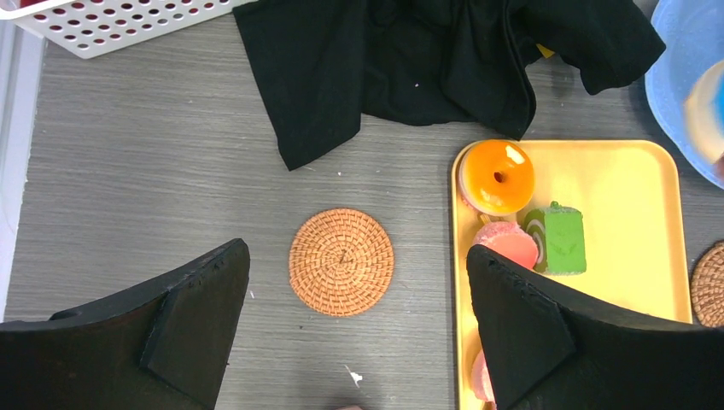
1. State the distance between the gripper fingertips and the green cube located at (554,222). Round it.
22 centimetres.
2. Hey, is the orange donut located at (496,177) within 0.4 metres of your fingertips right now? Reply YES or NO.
YES.
